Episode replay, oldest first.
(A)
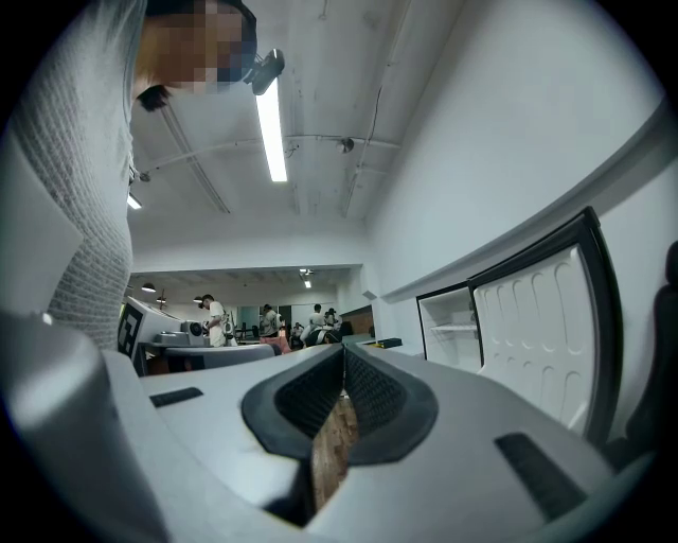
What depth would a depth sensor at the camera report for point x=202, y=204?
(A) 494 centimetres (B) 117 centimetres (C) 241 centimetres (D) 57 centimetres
(C)
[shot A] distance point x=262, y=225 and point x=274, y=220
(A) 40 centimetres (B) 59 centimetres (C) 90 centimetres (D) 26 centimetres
(D)
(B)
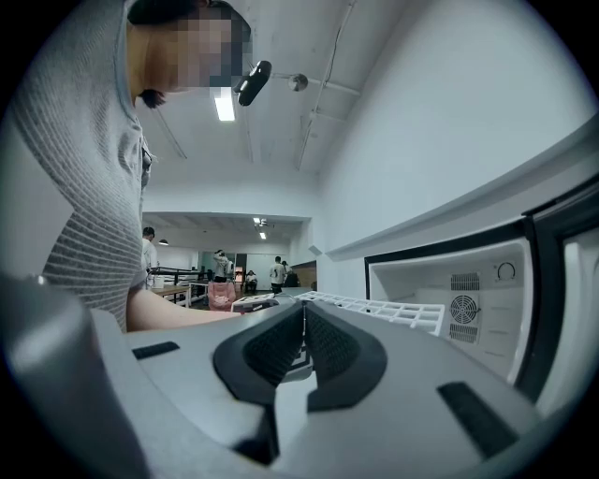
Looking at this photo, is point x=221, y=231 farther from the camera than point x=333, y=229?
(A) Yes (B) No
(A)
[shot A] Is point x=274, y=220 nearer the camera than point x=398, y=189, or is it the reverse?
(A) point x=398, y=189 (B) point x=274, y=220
(A)
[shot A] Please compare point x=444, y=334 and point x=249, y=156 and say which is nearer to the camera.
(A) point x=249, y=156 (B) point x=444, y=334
(B)
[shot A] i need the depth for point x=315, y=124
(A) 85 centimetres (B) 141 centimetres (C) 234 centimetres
(B)
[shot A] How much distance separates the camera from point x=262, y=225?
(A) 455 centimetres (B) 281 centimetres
(B)
